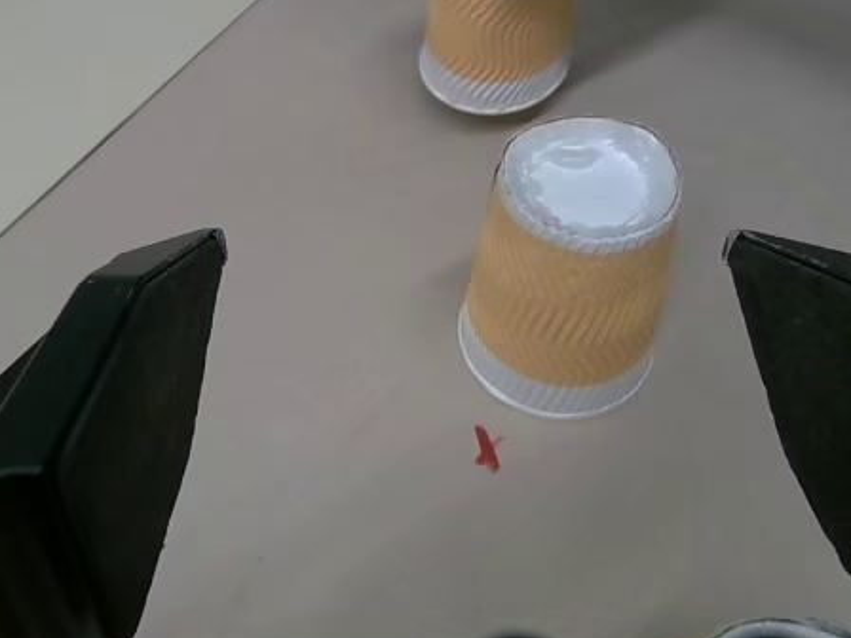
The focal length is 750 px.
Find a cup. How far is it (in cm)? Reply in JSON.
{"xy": [572, 262], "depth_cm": 20.3}
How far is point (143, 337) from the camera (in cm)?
7.4
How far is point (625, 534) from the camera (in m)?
0.223
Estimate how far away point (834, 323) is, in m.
0.079
